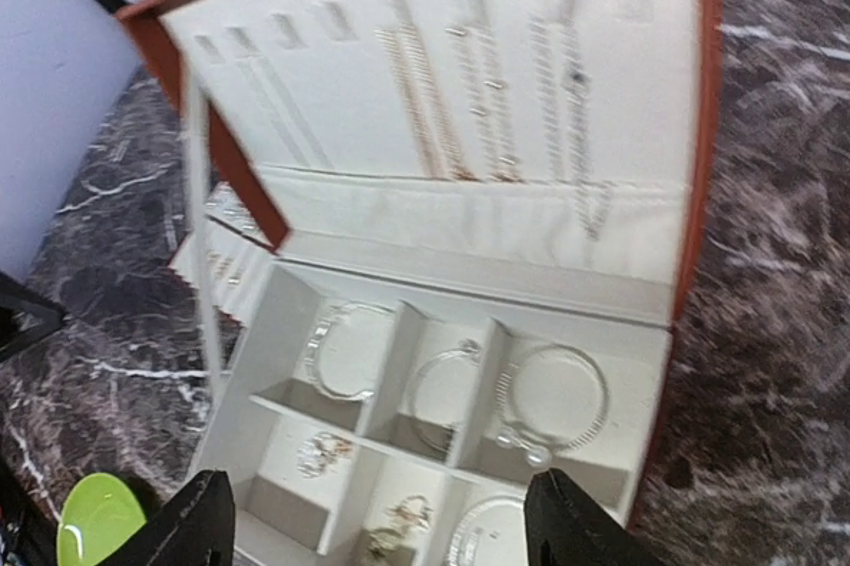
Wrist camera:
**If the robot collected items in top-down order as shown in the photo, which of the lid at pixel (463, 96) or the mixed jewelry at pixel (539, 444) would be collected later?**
the mixed jewelry

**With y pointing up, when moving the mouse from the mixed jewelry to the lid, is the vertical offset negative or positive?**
positive

